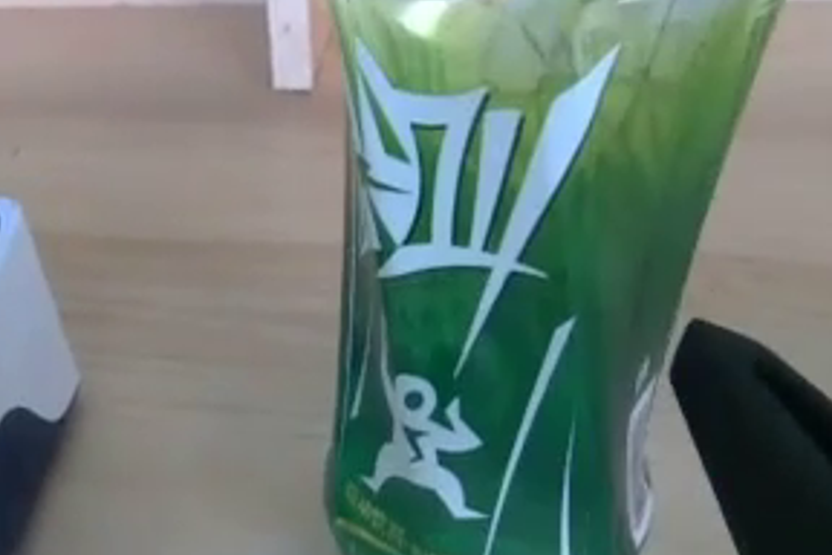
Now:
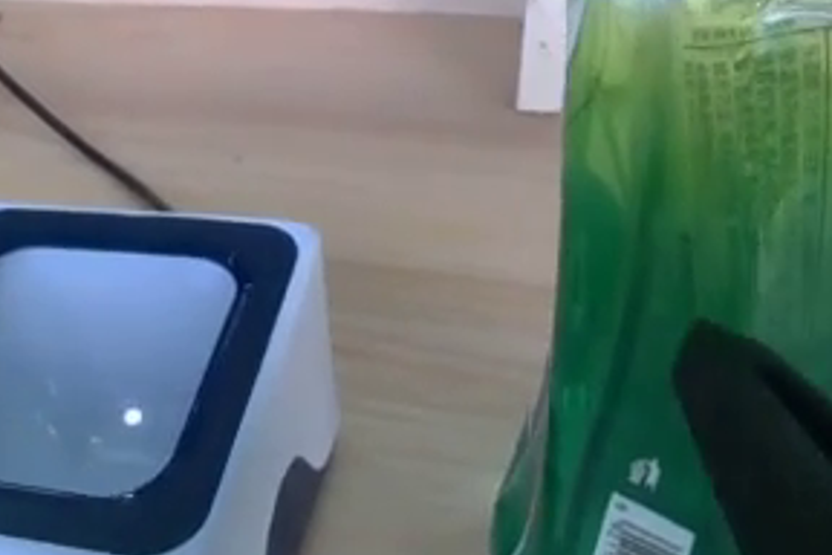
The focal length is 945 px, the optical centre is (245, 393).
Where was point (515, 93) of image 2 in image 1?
[271, 74]
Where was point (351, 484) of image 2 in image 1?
[98, 432]
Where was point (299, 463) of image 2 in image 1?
[19, 414]
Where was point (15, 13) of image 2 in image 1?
out of view
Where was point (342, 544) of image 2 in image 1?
[82, 487]
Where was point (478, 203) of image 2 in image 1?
[232, 177]
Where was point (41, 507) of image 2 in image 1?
out of view
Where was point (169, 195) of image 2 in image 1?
out of view
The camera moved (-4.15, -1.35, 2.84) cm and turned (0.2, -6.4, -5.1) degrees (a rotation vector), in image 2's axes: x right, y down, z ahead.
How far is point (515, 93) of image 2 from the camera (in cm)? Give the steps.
Same point in image 1: (271, 74)
Lens distortion: small
Corrected for the turn = (271, 74) rotated by (-0.2, 6.4, 5.1) degrees = (406, 82)
Parallax in x = 406 - 515 = -109 px
Pixels from centre = 406 - 245 = 161 px
Depth = (focal length * move right - pixels from centre * move ahead) / parallax = (945 * (-4.15) - 161 * 2.84) / (-109) = (-3921.75 - 457.24) / (-109) = -4378.99 / (-109) = 40.2 cm
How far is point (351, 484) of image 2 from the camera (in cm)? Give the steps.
Same point in image 1: (98, 432)
Lens distortion: small
Corrected for the turn = (98, 432) rotated by (-0.2, 6.4, 5.1) degrees = (202, 426)
Parallax in x = 202 - 351 = -149 px
Pixels from centre = 202 - 245 = -43 px
Depth = (focal length * move right - pixels from centre * move ahead) / parallax = (945 * (-4.15) - (-43) * 2.84) / (-149) = (-3921.75 - (-122.12)) / (-149) = -3799.63 / (-149) = 25.5 cm
